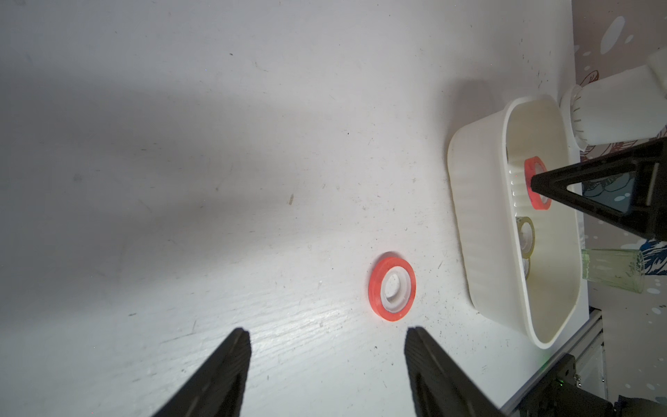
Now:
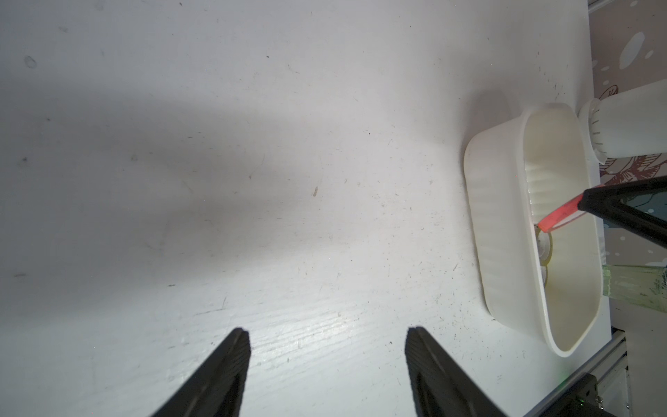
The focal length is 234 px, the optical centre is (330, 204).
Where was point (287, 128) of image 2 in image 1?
[256, 132]
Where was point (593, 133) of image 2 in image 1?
[574, 121]
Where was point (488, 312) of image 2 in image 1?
[472, 306]
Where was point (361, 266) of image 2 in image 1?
[342, 273]
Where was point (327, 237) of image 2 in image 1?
[305, 246]
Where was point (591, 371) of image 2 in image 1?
[570, 351]
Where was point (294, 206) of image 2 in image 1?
[268, 217]
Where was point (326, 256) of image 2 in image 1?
[305, 267]
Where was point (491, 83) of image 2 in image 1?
[474, 73]
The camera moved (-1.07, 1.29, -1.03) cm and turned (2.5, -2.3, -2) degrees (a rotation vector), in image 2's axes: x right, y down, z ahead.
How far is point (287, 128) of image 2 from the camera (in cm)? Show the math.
In image 1: (256, 132)
Lens distortion: small
With the camera's turn undone = (256, 132) rotated by (-2.5, 2.3, 2) degrees = (269, 141)
Disparity in x = 269 - 287 = -18 px
Pixels from centre = 269 - 330 = -61 px
Depth = (focal length * move right - pixels from centre * move ahead) / disparity = (234 * (-1.07) - (-61) * (-1.03)) / (-18) = (-250.38 - 62.83) / (-18) = -313.21 / (-18) = 17.4 cm
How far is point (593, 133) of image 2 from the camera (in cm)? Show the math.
In image 1: (574, 121)
Lens distortion: small
With the camera's turn undone = (574, 121) rotated by (-2.5, 2.3, 2) degrees = (594, 138)
Disparity in y = 138 - 133 = 5 px, too small to triangulate
Estimated depth ≈ 43.6 cm
